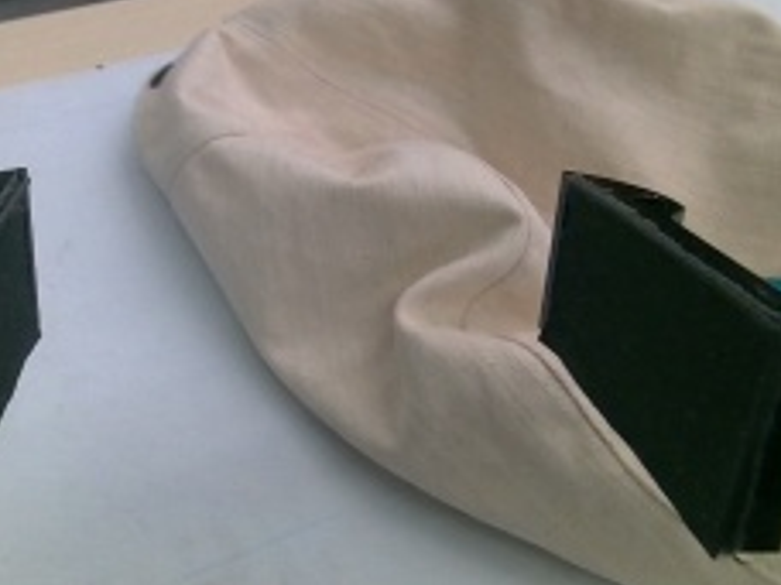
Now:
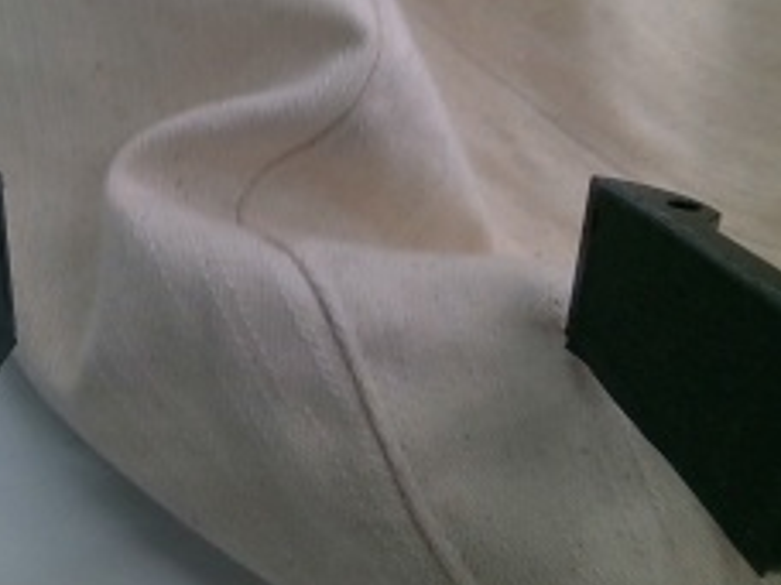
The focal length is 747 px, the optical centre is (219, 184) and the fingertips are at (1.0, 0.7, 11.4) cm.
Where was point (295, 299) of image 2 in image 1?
[528, 362]
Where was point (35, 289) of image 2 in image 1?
[351, 394]
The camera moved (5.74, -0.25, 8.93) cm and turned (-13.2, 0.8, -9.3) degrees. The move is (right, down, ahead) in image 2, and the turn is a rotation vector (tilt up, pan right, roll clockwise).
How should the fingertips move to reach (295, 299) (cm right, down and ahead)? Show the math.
Same point in image 1: (528, 362)
Lens distortion: small
Corrected for the turn = (528, 362) rotated by (13.2, -0.8, 9.3) degrees = (488, 231)
Parallax in x = 488 − 295 = 193 px
Pixels from centre = 488 − 219 = 269 px
Depth = (focal length × move right − pixels from centre × move ahead) ÷ parallax = (747 × 5.74 − 269 × 8.93) ÷ 193 = (4287.78 − 2402.17) ÷ 193 = 1885.61 ÷ 193 = 9.8 cm
Right of the camera = (x − centre x) × depth ÷ focal length = (295 − 219) × 9.8 ÷ 747 = 1.0 cm
Down from the camera = (y − centre y) × depth ÷ focal length = (299 − 184) × 9.8 ÷ 747 = 1.5 cm
Offset = (right, down, depth) − fingertips = (1.0, 1.5, 9.8) − (1.0, 0.7, 11.4) = (0.0, 0.8, -1.6) cm
If I closed now, would that point be between the fingertips? yes
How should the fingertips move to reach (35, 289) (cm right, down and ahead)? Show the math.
Same point in image 1: (351, 394)
Lens distortion: small
Corrected for the turn = (351, 394) rotated by (13.2, -0.8, 9.3) degrees = (315, 234)
Parallax in x = 315 − 35 = 280 px
Pixels from centre = 315 − 219 = 96 px
Depth = (focal length × move right − pixels from centre × move ahead) ÷ parallax = (747 × 5.74 − 96 × 8.93) ÷ 280 = (4287.78 − 857.28) ÷ 280 = 3430.5 ÷ 280 = 12.3 cm
Right of the camera = (x − centre x) × depth ÷ focal length = (35 − 219) × 12.3 ÷ 747 = -3.0 cm
Down from the camera = (y − centre y) × depth ÷ focal length = (289 − 184) × 12.3 ÷ 747 = 1.7 cm
Offset = (right, down, depth) − fingertips = (-3.0, 1.7, 12.3) − (1.0, 0.7, 11.4) = (-4.0, 1.0, 0.9) cm
If I closed now, would that point be between the fingertips? maybe
